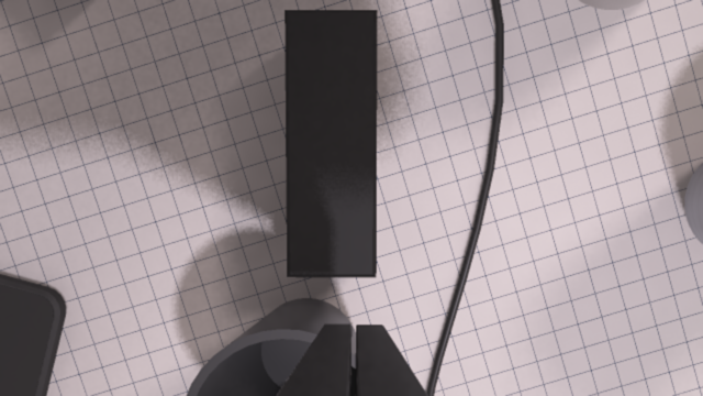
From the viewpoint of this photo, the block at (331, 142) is 187 millimeters away.
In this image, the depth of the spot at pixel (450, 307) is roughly 235 millimeters.
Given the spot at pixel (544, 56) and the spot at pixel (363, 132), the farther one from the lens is the spot at pixel (544, 56).
